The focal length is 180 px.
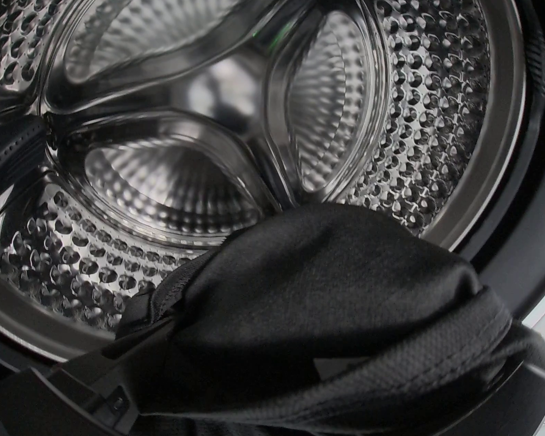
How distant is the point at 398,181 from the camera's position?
213mm

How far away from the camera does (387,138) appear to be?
0.742 feet

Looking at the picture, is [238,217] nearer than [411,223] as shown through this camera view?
No

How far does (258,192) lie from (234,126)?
0.109 meters

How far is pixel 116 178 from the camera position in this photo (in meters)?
0.195

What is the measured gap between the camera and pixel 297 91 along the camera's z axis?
20.7cm

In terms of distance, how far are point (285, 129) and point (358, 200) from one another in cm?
16.3

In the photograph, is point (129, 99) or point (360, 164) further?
point (360, 164)

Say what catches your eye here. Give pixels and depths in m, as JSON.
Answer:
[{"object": "drum", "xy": [168, 191], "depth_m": 0.238}]

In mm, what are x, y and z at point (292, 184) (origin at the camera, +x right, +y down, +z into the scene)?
(33, -56, 289)

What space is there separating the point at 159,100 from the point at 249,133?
111 mm

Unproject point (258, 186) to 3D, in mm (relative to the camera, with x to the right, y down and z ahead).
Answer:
(-22, -49, 271)

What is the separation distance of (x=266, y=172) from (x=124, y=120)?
196mm

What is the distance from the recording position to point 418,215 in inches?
6.97

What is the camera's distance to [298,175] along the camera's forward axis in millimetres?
288

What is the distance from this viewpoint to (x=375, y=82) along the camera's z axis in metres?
0.213

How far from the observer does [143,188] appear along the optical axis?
221 mm
